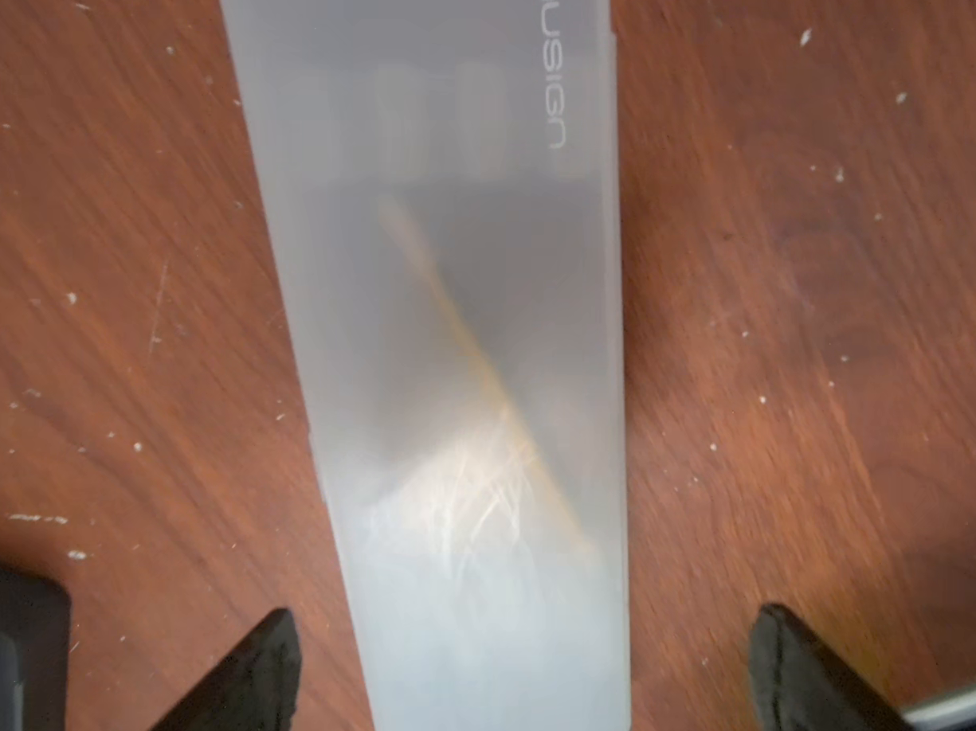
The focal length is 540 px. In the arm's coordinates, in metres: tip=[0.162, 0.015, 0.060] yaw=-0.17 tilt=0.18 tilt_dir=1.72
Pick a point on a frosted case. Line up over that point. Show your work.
Frosted case: pixel (453, 361)
Going straight down, the gripper lands at: (542, 518)
Error right in the picture: about -0.021 m
Error up in the picture: about 0.037 m
Picture right, in the arm's axes = (cos(yaw), sin(yaw)) = (cos(-0.17), sin(-0.17)) = (0.986, -0.169)
Picture up, in the arm's axes = (-sin(yaw), cos(yaw)) = (0.169, 0.986)
Move = error right * picture right + error up * picture up = -0.021 * (0.986, -0.169) + 0.037 * (0.169, 0.986) = (-0.014, 0.040) m
Goal = tip + move = (0.162, 0.015) + (-0.014, 0.040) = (0.148, 0.055) m
Distance to move = sqrt((-0.014)^2 + 0.040^2) = 0.042 m
Lined up before the move (within 0.02 m)? 0.042 >= 0.02, so no
